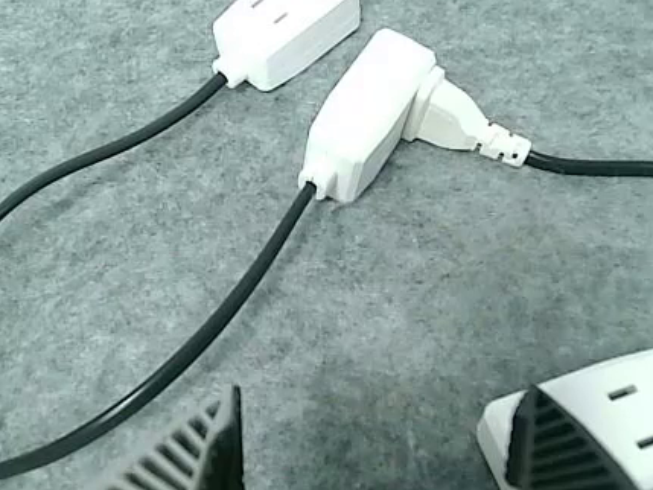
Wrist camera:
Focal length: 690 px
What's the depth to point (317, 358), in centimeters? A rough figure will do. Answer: 19 cm
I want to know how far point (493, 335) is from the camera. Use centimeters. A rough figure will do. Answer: 19 cm
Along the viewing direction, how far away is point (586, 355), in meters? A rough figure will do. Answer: 0.18 m
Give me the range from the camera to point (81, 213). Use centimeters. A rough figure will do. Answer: 23 cm
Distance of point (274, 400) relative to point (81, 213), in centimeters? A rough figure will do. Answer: 10 cm
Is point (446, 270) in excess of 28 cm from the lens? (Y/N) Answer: N
